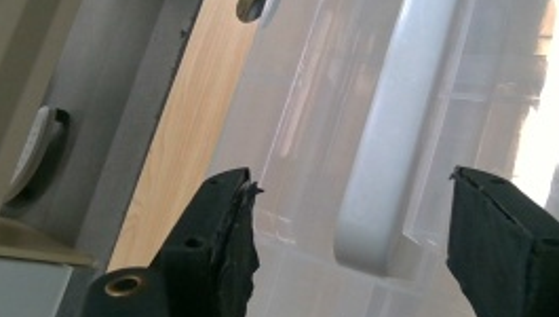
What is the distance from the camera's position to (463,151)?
0.996 ft

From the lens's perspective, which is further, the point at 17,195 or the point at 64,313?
the point at 17,195

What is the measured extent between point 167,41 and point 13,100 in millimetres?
549

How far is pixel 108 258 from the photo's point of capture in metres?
1.481

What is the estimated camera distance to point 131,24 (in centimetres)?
182.5

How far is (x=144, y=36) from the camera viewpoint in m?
1.747

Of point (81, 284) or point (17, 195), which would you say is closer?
point (81, 284)

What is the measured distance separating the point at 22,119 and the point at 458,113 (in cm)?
131.8

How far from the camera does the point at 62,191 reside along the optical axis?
176.1cm

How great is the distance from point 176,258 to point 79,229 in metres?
1.708

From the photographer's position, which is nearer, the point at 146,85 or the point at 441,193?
the point at 441,193

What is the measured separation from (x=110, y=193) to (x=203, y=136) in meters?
1.214

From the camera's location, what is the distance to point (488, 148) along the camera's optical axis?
0.293 metres

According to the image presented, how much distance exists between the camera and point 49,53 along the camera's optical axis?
1.354 m

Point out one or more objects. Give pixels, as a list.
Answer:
- handle [397, 123]

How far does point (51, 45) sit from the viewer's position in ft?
4.446

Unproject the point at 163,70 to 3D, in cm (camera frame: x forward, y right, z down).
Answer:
(161.6, -39.5, -30.0)

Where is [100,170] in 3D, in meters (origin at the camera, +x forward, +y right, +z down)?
(1.658, -0.630, 0.043)
